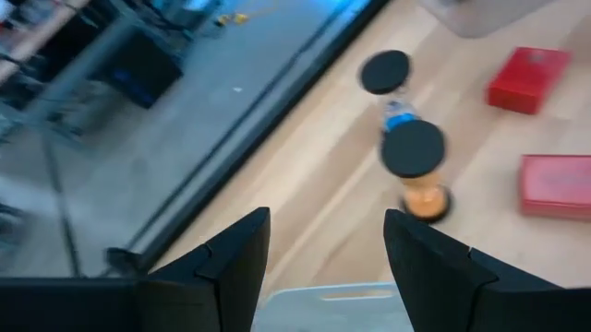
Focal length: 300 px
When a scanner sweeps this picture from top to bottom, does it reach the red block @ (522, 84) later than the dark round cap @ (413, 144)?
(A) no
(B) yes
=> A
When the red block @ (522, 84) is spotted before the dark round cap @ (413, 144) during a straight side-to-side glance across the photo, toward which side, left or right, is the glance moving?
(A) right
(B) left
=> B
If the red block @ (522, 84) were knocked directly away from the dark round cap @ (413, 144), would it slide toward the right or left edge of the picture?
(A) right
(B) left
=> A
